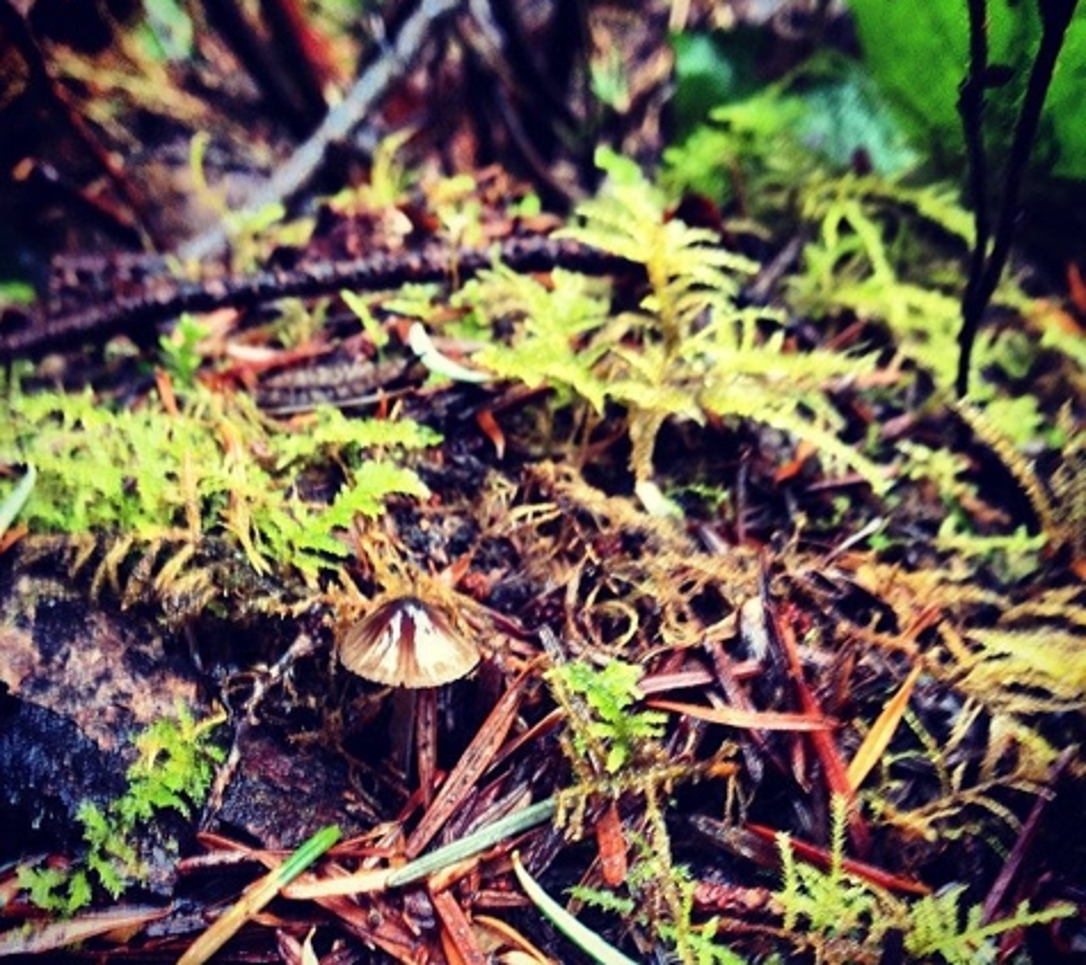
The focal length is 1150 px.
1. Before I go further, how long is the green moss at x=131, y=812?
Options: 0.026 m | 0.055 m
0.026 m
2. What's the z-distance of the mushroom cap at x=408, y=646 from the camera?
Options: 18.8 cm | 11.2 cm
11.2 cm
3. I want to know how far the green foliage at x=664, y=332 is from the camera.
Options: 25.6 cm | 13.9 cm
13.9 cm
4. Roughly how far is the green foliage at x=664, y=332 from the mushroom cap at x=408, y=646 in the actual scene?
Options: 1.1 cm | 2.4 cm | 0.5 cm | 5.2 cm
5.2 cm
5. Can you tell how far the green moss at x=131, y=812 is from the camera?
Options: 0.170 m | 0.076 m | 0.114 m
0.114 m
